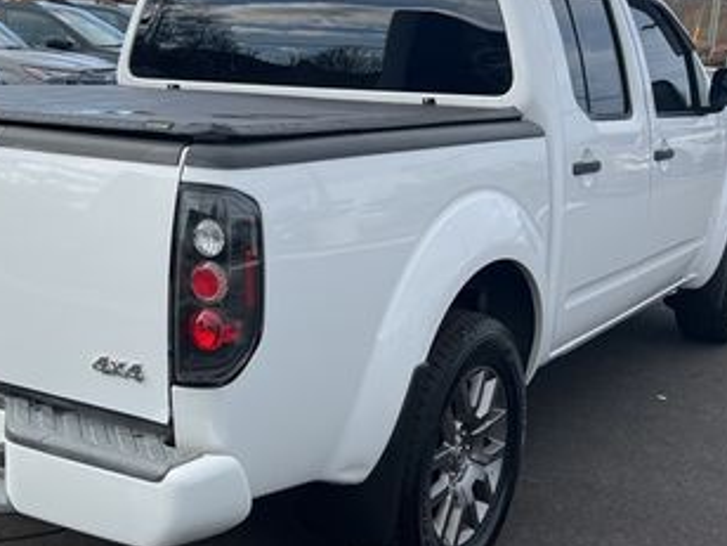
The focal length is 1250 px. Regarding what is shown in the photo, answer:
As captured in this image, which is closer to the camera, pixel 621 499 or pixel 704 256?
pixel 621 499

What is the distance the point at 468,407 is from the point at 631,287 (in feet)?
6.09

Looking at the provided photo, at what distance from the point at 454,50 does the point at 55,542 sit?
219 cm

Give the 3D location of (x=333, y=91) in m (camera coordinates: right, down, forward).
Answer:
(-0.11, -0.67, 4.59)

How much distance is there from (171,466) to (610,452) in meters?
2.95

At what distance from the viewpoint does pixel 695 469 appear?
5.14 m

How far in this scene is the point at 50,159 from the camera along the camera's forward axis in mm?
2884

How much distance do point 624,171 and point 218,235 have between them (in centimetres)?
273

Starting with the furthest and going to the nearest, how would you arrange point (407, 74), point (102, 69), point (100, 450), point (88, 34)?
point (88, 34)
point (102, 69)
point (407, 74)
point (100, 450)

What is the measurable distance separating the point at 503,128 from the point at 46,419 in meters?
1.84

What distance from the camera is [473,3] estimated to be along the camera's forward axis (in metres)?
4.45

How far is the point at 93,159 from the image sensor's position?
2828 millimetres

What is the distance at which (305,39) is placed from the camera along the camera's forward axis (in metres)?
4.68

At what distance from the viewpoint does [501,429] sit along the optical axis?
403cm

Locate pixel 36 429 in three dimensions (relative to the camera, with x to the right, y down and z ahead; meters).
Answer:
(-0.77, 0.37, 2.88)

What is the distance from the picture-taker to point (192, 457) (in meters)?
2.77

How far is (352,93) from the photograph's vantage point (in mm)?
4548

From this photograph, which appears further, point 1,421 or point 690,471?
point 690,471

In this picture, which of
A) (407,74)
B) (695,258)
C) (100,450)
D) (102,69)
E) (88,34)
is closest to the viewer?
(100,450)

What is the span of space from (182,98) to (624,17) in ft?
6.53

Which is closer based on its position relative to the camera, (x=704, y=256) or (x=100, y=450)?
(x=100, y=450)

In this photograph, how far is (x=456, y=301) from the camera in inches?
153

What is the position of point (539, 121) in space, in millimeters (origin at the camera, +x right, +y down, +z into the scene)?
(593, -514, 4342)
